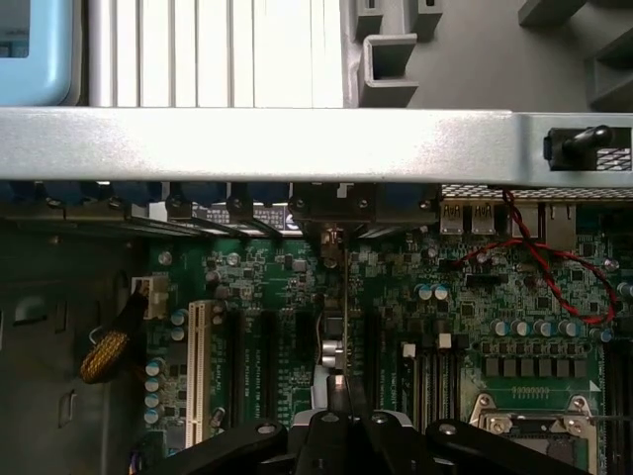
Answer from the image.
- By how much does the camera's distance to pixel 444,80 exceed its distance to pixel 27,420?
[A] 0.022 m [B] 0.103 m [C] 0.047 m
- B
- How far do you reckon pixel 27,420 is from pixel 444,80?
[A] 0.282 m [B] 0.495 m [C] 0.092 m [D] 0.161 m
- A
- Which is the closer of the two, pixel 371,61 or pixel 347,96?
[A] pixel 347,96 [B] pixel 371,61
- B
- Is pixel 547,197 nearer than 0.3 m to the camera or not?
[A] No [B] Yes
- B
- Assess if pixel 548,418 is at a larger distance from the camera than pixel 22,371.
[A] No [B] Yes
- B
